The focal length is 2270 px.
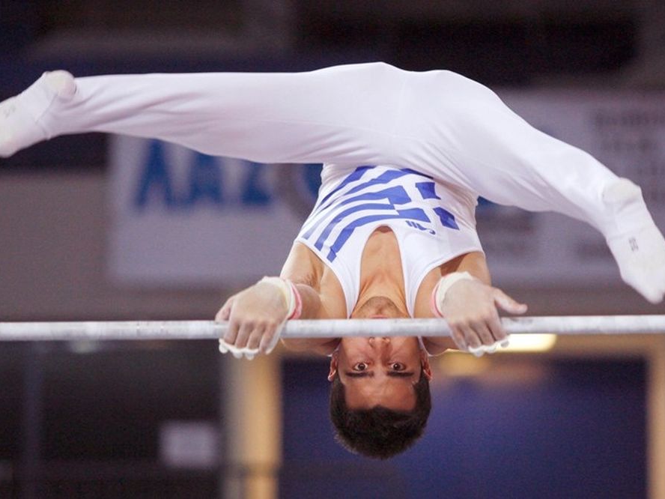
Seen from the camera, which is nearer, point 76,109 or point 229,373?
point 76,109

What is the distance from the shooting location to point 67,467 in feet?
43.0

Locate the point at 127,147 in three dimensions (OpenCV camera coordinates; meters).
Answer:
(-1.11, -0.55, 12.31)

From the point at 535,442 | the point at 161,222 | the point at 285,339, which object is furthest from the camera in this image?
the point at 535,442

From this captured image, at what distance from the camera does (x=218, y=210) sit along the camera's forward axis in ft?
40.3

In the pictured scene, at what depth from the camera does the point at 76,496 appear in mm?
12792

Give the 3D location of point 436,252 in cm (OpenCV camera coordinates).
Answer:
(27, 1, 593)

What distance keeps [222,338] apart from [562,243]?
23.8 ft

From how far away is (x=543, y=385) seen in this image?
48.4ft

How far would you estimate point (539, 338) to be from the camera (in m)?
14.5

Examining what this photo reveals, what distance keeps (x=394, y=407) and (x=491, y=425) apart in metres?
9.21

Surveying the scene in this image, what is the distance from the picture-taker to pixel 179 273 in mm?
12356

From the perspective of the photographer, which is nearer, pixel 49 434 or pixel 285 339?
pixel 285 339

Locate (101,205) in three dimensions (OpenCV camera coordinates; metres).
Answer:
(-1.30, -0.25, 12.76)

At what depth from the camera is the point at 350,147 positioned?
6168mm

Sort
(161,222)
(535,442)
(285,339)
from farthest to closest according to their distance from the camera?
(535,442) > (161,222) > (285,339)

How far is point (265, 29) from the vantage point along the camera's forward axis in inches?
568

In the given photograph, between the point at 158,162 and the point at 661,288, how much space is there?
7.63 m

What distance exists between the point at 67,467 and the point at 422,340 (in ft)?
24.3

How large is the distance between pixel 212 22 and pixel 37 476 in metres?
4.20

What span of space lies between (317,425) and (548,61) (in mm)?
3076

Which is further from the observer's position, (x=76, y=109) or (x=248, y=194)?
(x=248, y=194)

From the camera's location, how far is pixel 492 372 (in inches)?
584
